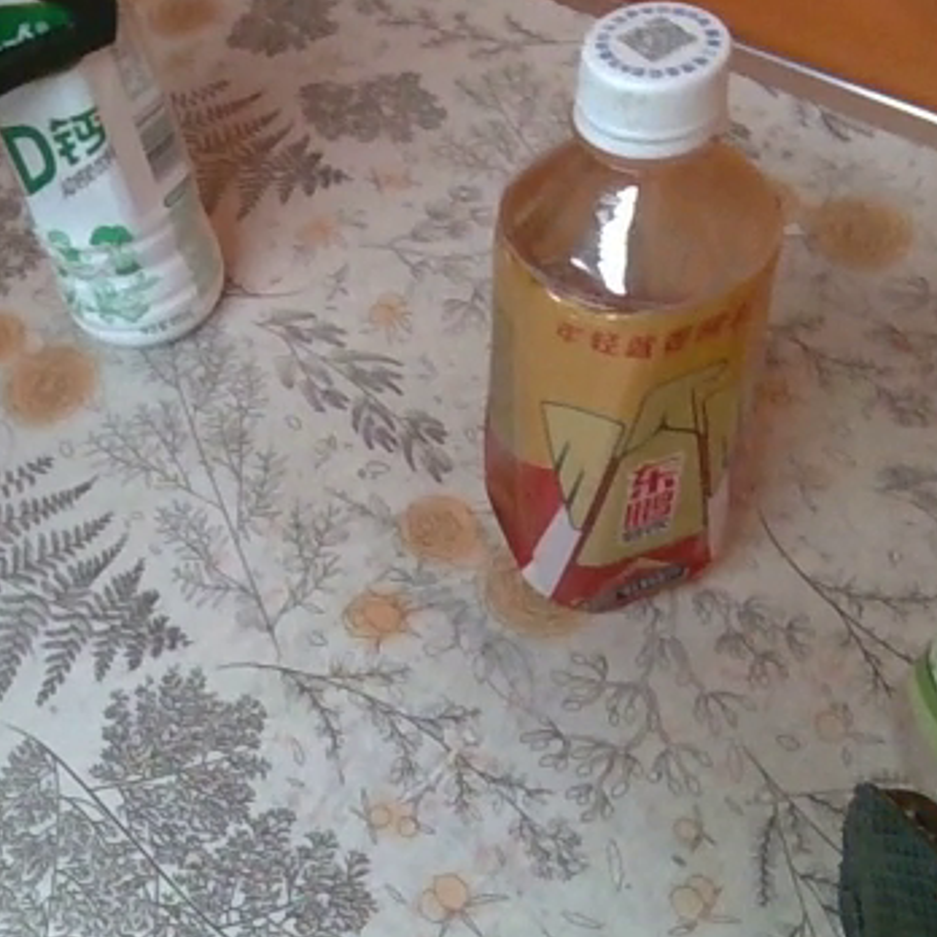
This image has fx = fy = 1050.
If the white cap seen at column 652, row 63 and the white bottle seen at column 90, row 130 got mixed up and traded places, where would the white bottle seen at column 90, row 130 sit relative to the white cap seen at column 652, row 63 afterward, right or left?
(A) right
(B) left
(A)
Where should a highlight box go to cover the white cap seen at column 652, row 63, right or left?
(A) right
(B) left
(A)
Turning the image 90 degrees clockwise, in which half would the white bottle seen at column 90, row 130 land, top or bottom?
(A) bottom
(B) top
(B)
